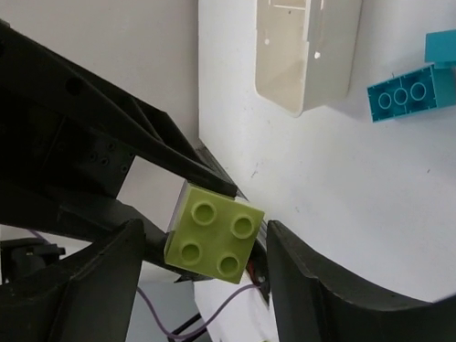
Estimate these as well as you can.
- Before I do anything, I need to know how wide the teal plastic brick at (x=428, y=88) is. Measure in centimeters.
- Around 3.0 centimeters across.
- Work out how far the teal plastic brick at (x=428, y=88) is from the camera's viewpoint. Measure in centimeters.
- Around 25.6 centimeters.
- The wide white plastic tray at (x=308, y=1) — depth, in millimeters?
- I'd estimate 295 millimeters.
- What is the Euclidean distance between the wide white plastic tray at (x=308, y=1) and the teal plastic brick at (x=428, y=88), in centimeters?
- Estimated: 11.8 centimeters.
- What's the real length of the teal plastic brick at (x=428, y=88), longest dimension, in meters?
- Roughly 0.066 meters.
